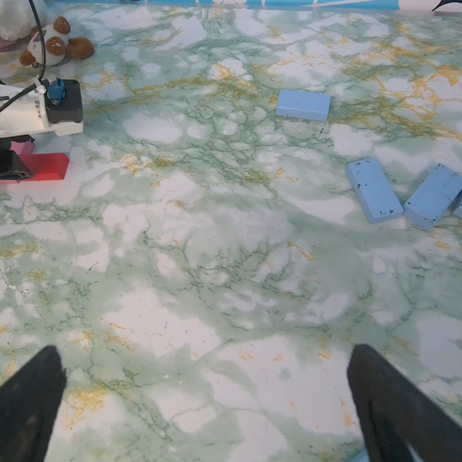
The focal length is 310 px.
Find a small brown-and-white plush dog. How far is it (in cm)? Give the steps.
Pixel: (79, 49)
Opposite edges: (51, 25), (58, 63)
Size in pixels = sqrt((58 - 51)^2 + (63 - 25)^2) = 39 px
Real size: about 5.9 cm
Distance = focal length * real size / size in pixels = 310 * 5.9 / 39 = 46.9 cm
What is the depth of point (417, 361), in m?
0.245
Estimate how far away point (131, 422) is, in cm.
25.0
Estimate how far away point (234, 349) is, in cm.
26.5
